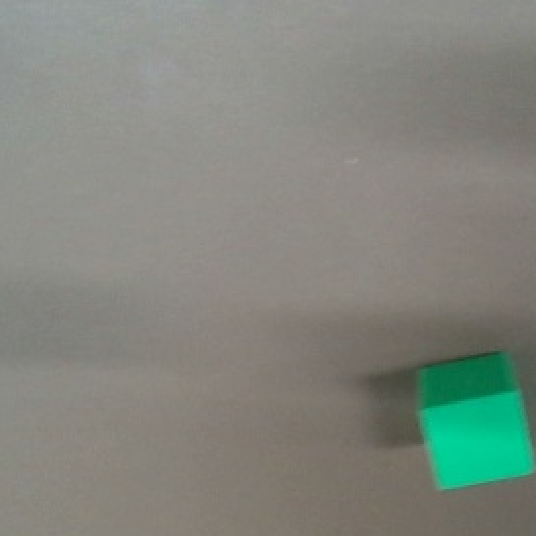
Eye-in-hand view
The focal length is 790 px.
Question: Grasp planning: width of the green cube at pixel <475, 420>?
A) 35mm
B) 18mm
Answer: A

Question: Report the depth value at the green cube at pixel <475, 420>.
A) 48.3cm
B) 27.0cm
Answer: B

